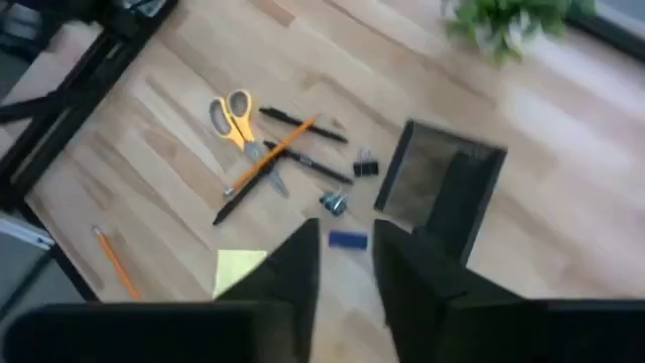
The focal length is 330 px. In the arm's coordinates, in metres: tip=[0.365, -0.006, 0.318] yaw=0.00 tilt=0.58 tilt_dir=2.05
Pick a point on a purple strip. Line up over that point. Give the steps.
Purple strip: at (348, 240)
Spot straight below the gripper: (403, 231)
Error right in the image ≈ -0.071 m
Error up in the image ≈ -0.012 m
Image right, in the arm's axes = (cos(yaw), sin(yaw)) = (cos(0.00), sin(0.00)) = (1.000, 0.000)
Image up, in the arm's axes = (-sin(yaw), cos(yaw)) = (0.000, 1.000)
Move = error right * image right + error up * image up = -0.071 * (1.000, 0.000) + (-0.012) * (0.000, 1.000) = (-0.071, -0.012) m
Target = tip + move = (0.365, -0.006) + (-0.071, -0.012) = (0.294, -0.018) m
Distance to move = sqrt((-0.071)^2 + (-0.012)^2) = 0.072 m
Lined up already (within 0.02 m)? 0.072 >= 0.02, so no
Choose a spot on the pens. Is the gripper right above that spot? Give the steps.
Pens: at (325, 133)
Spot straight below the gripper: (403, 231)
Error right in the image ≈ -0.103 m
Error up in the image ≈ 0.135 m
Image right, in the arm's axes = (cos(yaw), sin(yaw)) = (cos(0.00), sin(0.00)) = (1.000, 0.000)
Image up, in the arm's axes = (-sin(yaw), cos(yaw)) = (0.000, 1.000)
Move = error right * image right + error up * image up = -0.103 * (1.000, 0.000) + 0.135 * (0.000, 1.000) = (-0.103, 0.135) m
Target = tip + move = (0.365, -0.006) + (-0.103, 0.135) = (0.262, 0.129) m
Distance to move = sqrt((-0.103)^2 + 0.135^2) = 0.170 m
Lined up (within 0.02 m)? 0.170 >= 0.02, so no
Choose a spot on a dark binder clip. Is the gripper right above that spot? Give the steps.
Dark binder clip: at (365, 163)
Spot straight below the gripper: (403, 231)
Error right in the image ≈ -0.046 m
Error up in the image ≈ 0.089 m
Image right, in the arm's axes = (cos(yaw), sin(yaw)) = (cos(0.00), sin(0.00)) = (1.000, 0.000)
Image up, in the arm's axes = (-sin(yaw), cos(yaw)) = (0.000, 1.000)
Move = error right * image right + error up * image up = -0.046 * (1.000, 0.000) + 0.089 * (0.000, 1.000) = (-0.046, 0.089) m
Target = tip + move = (0.365, -0.006) + (-0.046, 0.089) = (0.319, 0.083) m
Distance to move = sqrt((-0.046)^2 + 0.089^2) = 0.100 m
Lined up (within 0.02 m)? 0.100 >= 0.02, so no
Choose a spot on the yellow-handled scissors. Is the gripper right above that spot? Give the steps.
Yellow-handled scissors: at (234, 118)
Spot straight below the gripper: (403, 231)
Error right in the image ≈ -0.243 m
Error up in the image ≈ 0.168 m
Image right, in the arm's axes = (cos(yaw), sin(yaw)) = (cos(0.00), sin(0.00)) = (1.000, 0.000)
Image up, in the arm's axes = (-sin(yaw), cos(yaw)) = (0.000, 1.000)
Move = error right * image right + error up * image up = -0.243 * (1.000, 0.000) + 0.168 * (0.000, 1.000) = (-0.243, 0.168) m
Target = tip + move = (0.365, -0.006) + (-0.243, 0.168) = (0.122, 0.162) m
Distance to move = sqrt((-0.243)^2 + 0.168^2) = 0.295 m
Lined up (within 0.02 m)? 0.295 >= 0.02, so no
